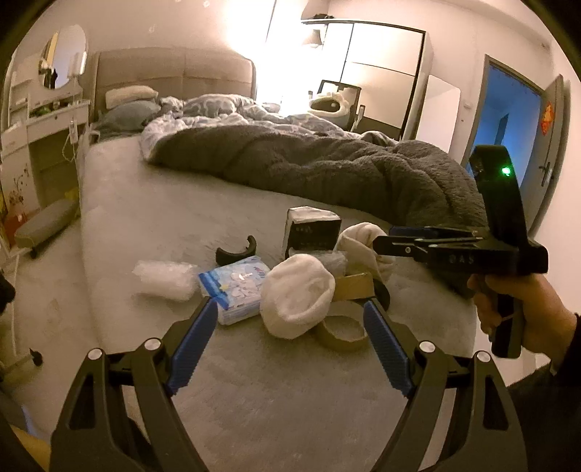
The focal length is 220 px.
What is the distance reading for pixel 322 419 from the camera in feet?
0.390

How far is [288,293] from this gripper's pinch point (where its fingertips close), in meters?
0.021

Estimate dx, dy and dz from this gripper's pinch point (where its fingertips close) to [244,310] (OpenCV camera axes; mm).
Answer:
(-36, 24, 46)

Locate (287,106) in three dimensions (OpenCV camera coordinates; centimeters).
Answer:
(-1.8, -141.6, 208.2)

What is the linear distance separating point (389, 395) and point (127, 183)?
538mm

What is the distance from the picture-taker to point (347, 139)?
1.733 feet

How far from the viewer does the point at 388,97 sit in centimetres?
161.6

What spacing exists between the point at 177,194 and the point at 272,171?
6.99 inches

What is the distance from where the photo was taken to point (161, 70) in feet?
3.488

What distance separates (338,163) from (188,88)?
1.615 meters

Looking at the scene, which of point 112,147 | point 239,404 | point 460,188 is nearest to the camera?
point 239,404

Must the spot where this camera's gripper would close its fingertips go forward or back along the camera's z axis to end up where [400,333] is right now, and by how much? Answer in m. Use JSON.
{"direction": "back", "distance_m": 0.049}

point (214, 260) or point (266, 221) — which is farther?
point (266, 221)

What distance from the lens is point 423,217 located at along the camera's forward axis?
28.2 centimetres

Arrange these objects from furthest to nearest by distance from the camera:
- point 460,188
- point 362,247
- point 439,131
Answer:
1. point 439,131
2. point 460,188
3. point 362,247

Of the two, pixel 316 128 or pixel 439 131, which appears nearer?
pixel 316 128

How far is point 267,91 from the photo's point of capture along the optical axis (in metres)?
1.953

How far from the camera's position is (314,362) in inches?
6.25

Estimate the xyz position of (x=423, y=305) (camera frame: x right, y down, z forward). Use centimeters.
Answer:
(16.5, 8.0, 22.9)

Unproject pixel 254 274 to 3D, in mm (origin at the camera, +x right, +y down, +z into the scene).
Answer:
(-32, 32, 205)

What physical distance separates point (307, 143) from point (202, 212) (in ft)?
0.997

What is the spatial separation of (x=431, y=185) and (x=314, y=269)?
10.13 inches

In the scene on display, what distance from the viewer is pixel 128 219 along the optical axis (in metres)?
0.274

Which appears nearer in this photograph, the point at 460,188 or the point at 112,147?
the point at 460,188

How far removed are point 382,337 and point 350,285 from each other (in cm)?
10.4

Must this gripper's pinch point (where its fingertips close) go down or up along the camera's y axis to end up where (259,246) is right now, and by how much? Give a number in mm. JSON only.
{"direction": "up", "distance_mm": 27}

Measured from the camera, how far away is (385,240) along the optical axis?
19.5 centimetres
